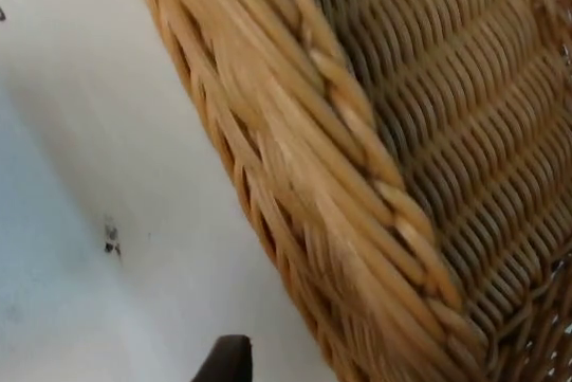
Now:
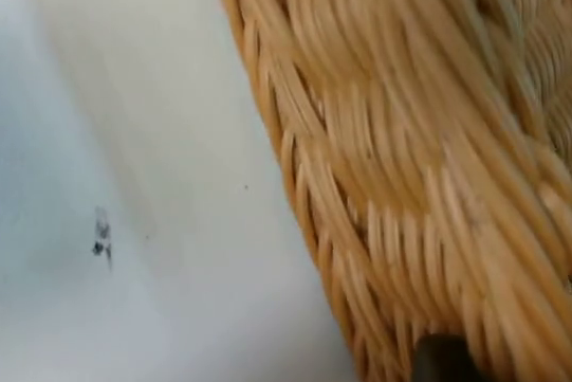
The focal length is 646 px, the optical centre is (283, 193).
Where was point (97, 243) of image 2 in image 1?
[108, 244]
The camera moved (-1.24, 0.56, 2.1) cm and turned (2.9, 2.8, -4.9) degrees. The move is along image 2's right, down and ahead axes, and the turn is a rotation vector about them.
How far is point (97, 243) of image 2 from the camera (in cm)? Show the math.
Match in image 1: (108, 244)
Lens distortion: small
Without the rotation = (108, 244) rotated by (-2.9, -2.8, 4.9) degrees = (68, 261)
Shift in x = 68 - 97 = -29 px
Pixels from centre = 68 - 283 = -215 px
Depth = (focal length * move right - pixels from centre * move ahead) / shift = (646 * (-1.24) - (-215) * 2.1) / (-29) = (-801.04 - (-451.5)) / (-29) = -349.54 / (-29) = 12.1 cm
